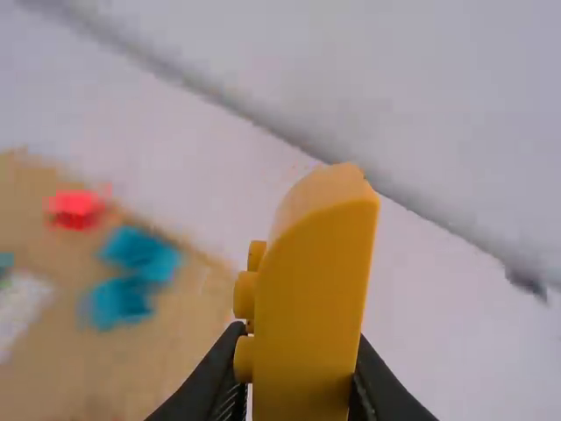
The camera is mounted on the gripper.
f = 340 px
**For this image, determine the depth of the spot at 19,367. [millimetres]**
Roughly 240 mm.

**How far away from the viewer does the spot at 163,175 sit? [millimetres]**
Depth: 360 mm.

**So how far away from us is the spot at 110,382 in this picture? [millimetres]**
Roughly 253 mm.

**For the spot at 179,251 and the spot at 324,383, how much farther from the camera is the first? [millimetres]**
Just about 254 mm.

**Figure out the depth difference between the spot at 201,56 and the closer spot at 248,354
[millimetres]**
It's 359 mm farther away.

**Could you tell me how far apart the spot at 110,382 and the spot at 248,354 really are? [millimetres]**
About 249 mm.

**how far apart the spot at 324,383 and the spot at 163,175
[millimetres]**
That's roughly 335 mm.

